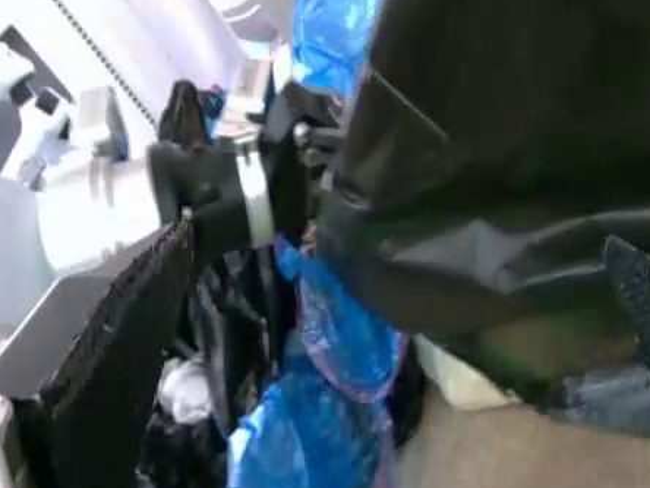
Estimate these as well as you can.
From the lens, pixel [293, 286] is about 70.9 centimetres away.
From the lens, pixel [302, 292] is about 68.5 centimetres away.
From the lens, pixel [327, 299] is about 67.3 centimetres away.
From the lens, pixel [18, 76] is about 209.0 centimetres away.
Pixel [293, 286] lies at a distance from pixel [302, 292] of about 2.8 centimetres.
